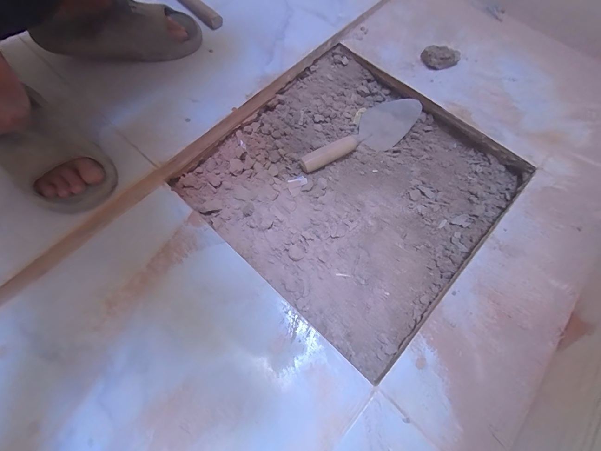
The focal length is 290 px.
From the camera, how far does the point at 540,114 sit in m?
0.60

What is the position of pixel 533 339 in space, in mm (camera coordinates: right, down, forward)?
(349, 171, 437)

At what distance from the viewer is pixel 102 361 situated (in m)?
0.42

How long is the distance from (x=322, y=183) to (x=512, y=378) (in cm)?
42.3

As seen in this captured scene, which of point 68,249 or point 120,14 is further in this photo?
point 120,14

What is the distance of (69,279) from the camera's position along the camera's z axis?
17.92 inches

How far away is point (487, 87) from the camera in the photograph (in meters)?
0.64

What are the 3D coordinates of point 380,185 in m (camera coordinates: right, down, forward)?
(0.159, -0.080, 0.583)

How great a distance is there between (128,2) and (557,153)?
862 millimetres

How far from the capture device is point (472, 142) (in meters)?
0.62

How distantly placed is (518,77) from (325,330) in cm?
68.3

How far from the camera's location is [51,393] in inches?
15.98

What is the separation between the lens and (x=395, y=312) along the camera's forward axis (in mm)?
488

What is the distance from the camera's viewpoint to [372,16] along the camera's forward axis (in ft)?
2.35

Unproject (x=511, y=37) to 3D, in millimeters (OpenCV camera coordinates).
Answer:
(506, -449, 700)

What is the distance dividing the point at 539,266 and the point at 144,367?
0.64 meters

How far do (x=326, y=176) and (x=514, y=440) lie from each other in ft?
1.59

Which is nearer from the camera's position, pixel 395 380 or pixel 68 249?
pixel 395 380

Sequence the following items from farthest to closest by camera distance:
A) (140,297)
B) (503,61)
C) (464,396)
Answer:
1. (503,61)
2. (140,297)
3. (464,396)

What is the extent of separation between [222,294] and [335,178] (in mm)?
300

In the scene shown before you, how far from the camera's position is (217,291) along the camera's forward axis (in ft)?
1.54

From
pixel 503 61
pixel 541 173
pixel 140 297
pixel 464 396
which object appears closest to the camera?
pixel 464 396
